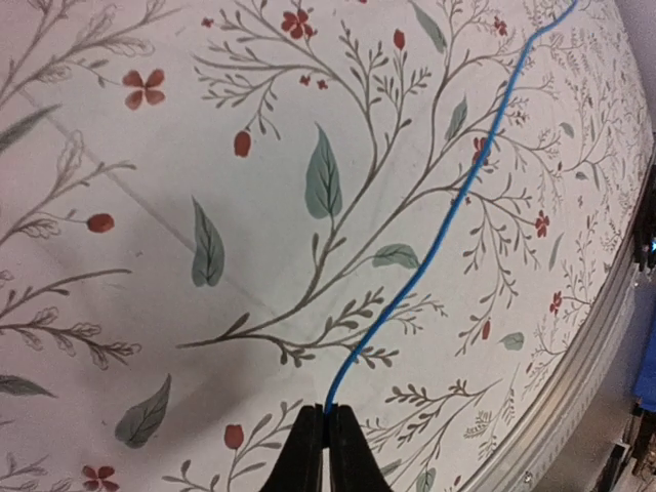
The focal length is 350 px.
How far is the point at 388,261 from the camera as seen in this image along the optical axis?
5.23 inches

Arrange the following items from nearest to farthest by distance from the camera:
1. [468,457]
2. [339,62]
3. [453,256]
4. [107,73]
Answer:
[107,73] < [339,62] < [453,256] < [468,457]

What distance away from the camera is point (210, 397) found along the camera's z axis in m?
0.105

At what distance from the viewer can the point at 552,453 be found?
0.809ft

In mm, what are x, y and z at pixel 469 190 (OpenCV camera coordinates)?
(68, -24, 152)

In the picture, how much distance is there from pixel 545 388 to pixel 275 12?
291 mm

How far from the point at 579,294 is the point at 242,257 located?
26.2 centimetres

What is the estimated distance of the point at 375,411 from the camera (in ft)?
0.448

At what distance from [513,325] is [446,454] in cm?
8.4

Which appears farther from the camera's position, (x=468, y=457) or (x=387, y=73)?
(x=468, y=457)

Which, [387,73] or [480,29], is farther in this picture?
[480,29]

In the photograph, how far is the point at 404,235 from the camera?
135 millimetres

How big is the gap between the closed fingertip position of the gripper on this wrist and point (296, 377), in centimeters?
2.7

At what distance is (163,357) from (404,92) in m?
0.131

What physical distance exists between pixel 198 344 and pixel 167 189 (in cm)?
4.9

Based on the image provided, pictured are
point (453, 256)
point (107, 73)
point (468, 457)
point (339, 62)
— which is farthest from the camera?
point (468, 457)

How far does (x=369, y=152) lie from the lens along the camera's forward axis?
0.411ft

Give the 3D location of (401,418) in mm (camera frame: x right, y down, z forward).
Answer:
(35, 82, 144)

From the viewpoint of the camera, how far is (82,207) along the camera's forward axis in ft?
0.274

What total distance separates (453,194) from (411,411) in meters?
0.102

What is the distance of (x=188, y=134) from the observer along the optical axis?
96 millimetres

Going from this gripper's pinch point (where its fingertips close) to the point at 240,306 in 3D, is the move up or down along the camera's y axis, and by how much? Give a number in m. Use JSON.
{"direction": "up", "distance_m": 0.031}

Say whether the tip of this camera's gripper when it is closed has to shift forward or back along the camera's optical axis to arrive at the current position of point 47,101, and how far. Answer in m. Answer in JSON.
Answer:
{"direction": "back", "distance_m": 0.019}

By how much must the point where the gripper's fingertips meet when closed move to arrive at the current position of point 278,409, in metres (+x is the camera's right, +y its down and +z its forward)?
(-0.017, 0.009, 0.022)

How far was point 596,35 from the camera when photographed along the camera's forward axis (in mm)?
248

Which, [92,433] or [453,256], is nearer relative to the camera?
[92,433]

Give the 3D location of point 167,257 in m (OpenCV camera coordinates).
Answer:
(-0.047, 0.005, 0.096)
